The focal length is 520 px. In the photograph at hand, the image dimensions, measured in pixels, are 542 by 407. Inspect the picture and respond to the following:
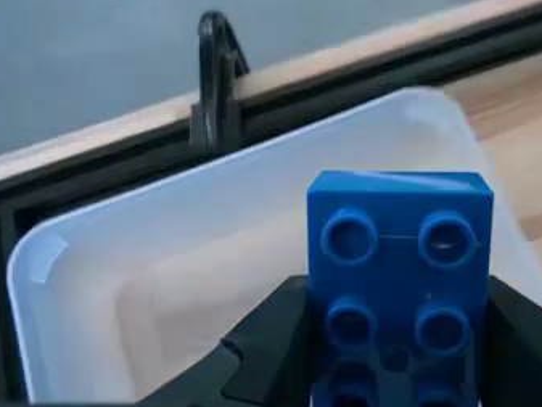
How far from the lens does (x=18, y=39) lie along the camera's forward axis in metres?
1.517

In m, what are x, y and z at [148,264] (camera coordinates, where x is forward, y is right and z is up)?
(0.271, -0.060, -0.031)

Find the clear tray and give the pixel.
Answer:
(148, 290)

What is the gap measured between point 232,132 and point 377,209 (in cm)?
18.3

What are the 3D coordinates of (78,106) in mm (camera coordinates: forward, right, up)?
(1405, -483, 245)

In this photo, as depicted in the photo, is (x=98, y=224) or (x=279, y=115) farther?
(x=279, y=115)

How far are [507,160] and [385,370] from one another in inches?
7.92

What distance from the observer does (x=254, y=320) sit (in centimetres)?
8.3

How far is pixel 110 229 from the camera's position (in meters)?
0.244

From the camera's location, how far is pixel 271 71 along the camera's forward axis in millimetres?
289

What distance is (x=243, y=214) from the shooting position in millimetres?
266

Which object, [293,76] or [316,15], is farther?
[316,15]

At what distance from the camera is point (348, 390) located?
8.9 centimetres

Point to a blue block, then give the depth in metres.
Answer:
(399, 267), 0.086 metres

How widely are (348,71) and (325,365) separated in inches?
8.22

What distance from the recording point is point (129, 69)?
1.415 meters

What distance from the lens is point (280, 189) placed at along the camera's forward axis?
0.255 meters

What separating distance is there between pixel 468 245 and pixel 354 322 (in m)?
0.024

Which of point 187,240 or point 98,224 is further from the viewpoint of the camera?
point 187,240
